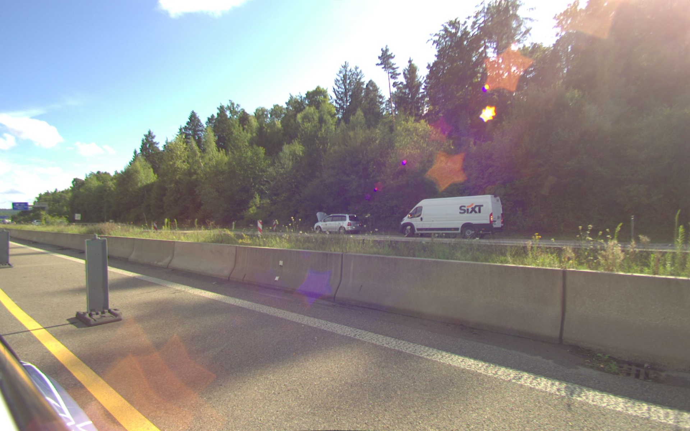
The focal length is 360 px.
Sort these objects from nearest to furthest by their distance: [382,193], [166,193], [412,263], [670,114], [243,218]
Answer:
[412,263]
[670,114]
[382,193]
[243,218]
[166,193]

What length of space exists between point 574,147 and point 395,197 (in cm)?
1351

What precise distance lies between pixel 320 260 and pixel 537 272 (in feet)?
12.2

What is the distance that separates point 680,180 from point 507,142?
30.6 feet

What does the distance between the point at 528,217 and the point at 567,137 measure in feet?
18.3

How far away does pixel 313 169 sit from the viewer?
42.2 metres

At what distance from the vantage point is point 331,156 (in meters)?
38.2

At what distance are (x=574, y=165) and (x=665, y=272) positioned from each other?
21.1 m

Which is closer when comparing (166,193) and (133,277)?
(133,277)

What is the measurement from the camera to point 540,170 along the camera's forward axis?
75.6 ft

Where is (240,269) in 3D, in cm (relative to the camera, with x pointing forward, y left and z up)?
(857, 237, -130)

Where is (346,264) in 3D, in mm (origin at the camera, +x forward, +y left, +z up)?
(6392, -117, -871)

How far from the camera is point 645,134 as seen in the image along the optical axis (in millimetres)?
21379

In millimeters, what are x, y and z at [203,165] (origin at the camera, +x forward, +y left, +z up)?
(55200, 20912, 7354)

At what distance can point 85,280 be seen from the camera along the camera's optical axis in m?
9.05

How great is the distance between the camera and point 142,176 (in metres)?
76.6

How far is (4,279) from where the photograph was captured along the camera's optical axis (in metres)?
9.43

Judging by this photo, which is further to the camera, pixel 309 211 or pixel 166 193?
pixel 166 193

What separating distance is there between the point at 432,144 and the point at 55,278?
26033mm

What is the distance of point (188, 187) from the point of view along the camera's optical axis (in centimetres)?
5573

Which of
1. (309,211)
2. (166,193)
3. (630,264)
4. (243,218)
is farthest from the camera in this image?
(166,193)

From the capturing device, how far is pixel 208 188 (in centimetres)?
5322

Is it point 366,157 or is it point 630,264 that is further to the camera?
point 366,157
